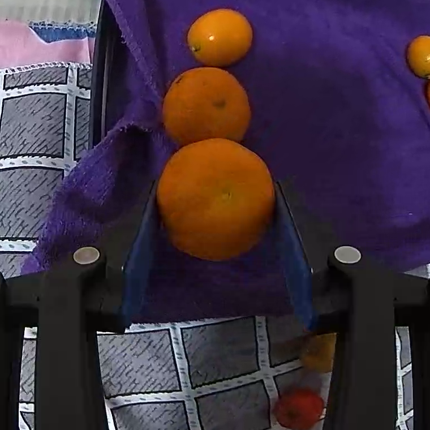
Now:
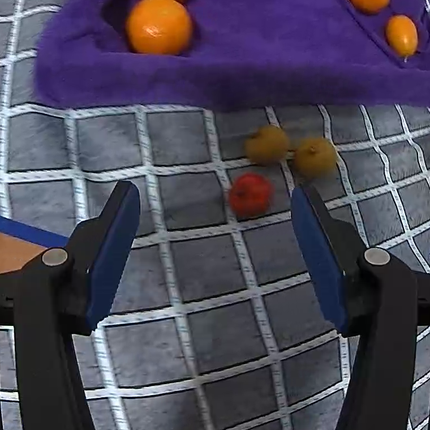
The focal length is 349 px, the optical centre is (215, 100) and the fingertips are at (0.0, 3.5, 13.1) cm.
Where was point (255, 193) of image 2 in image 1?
[307, 415]
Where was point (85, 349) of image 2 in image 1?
out of view
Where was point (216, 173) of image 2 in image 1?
[263, 382]
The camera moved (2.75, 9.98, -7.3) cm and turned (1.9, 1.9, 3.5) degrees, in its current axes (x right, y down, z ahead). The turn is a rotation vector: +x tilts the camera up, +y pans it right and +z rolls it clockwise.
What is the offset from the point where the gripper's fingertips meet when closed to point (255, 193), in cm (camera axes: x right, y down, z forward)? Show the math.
In image 1: (307, 415)
Lens distortion: too large to triangulate
Estimated depth ~ 17.6 cm
Right of the camera = (x - centre x) * depth / focal length = (255 - 215) * 17.6 / 349 = 2.0 cm
Down from the camera = (y - centre y) * depth / focal length = (193 - 100) * 17.6 / 349 = 4.7 cm
From the fingertips = (right, down, depth) - fingertips = (2.0, 4.7, 17.6) - (0.0, 3.5, 13.1) = (2.0, 1.2, 4.5) cm
Is that point where the fingertips would close? no
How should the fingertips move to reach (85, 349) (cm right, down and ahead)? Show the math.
In image 1: out of view, so can't triangulate
Estimated depth ~ 12.2 cm
Right of the camera ~ -6.0 cm
Down from the camera ~ 11.5 cm
From the fingertips = (right, down, depth) - fingertips = (-6.0, 11.5, 12.2) - (0.0, 3.5, 13.1) = (-6.0, 8.0, -0.9) cm
Is that point where the fingertips would close? no
